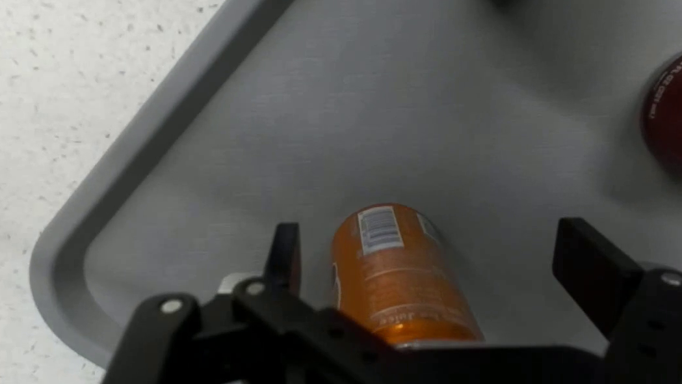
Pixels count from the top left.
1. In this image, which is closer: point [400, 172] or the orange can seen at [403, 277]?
The orange can seen at [403, 277].
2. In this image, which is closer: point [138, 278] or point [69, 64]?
Point [69, 64].
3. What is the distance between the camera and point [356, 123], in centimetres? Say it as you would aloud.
Twenty-three centimetres.
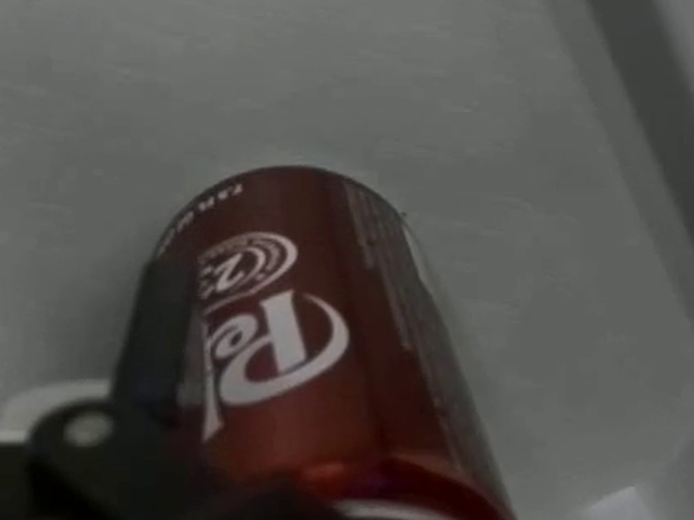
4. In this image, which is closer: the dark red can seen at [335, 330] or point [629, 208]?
The dark red can seen at [335, 330].
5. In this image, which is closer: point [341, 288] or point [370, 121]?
Point [341, 288].
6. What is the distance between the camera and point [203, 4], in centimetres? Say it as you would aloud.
Twenty-three centimetres.
